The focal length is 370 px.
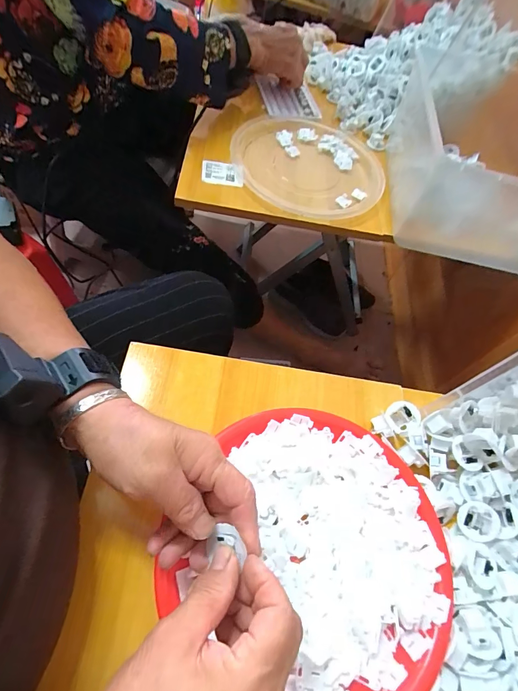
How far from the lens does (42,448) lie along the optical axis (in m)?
0.25

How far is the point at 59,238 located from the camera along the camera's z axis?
2.828 feet

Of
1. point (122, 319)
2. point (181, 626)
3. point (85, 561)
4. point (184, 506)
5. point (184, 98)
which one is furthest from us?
point (184, 98)

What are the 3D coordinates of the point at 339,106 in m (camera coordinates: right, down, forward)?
(0.147, -0.437, 0.683)

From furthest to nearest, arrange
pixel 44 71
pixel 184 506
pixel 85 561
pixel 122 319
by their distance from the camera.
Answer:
pixel 44 71, pixel 122 319, pixel 85 561, pixel 184 506

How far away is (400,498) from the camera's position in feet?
1.08

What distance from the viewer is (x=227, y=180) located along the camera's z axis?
52.7 cm

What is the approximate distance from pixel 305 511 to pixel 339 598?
0.07 meters

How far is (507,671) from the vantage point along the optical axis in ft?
0.89

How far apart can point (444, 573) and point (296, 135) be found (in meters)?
0.60

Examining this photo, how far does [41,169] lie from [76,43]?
18.9 centimetres

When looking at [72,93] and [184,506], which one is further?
[72,93]

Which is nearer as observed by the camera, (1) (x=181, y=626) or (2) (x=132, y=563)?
(1) (x=181, y=626)

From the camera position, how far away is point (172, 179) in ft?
2.75

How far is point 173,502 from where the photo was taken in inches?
8.81

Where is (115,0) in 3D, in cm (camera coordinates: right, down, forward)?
(-15.5, -37.0, 40.1)

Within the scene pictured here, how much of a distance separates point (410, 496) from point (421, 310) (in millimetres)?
1004

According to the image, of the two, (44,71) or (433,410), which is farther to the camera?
(44,71)

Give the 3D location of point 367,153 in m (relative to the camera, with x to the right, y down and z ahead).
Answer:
(0.183, -0.322, 0.626)

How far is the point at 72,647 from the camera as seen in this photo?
256 millimetres

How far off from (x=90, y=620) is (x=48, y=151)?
650mm

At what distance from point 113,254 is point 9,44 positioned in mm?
439

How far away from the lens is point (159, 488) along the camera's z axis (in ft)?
0.72
